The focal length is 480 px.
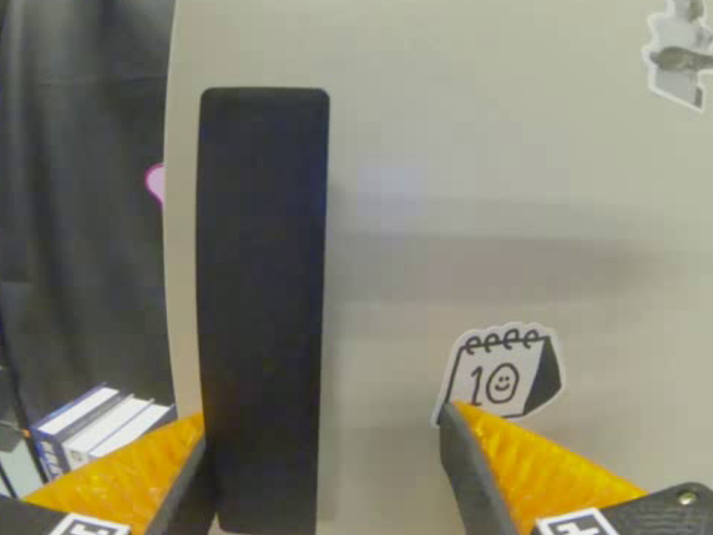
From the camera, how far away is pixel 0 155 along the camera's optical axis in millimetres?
614

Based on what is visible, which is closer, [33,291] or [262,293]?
[262,293]

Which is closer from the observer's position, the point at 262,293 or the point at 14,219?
the point at 262,293

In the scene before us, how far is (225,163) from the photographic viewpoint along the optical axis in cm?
9.7

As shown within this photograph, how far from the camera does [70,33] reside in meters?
0.59

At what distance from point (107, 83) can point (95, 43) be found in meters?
0.09

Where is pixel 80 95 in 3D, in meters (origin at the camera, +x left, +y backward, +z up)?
(0.424, -0.610, 0.293)

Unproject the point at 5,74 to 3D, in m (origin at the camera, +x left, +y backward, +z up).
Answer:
(0.587, -0.585, 0.350)

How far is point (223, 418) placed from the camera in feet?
0.37

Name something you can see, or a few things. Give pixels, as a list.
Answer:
- dark upright handle [263,308]
- cabinet door [570,175]
- calendar sticker [501,373]

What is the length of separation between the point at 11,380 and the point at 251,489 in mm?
838

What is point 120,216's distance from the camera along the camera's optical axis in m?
0.65

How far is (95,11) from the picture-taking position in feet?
1.90

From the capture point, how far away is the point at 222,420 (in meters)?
0.11

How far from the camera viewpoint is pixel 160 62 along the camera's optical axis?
0.60 m

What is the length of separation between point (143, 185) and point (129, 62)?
21.6 centimetres

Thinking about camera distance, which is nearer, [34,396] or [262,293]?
[262,293]

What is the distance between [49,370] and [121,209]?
0.35m
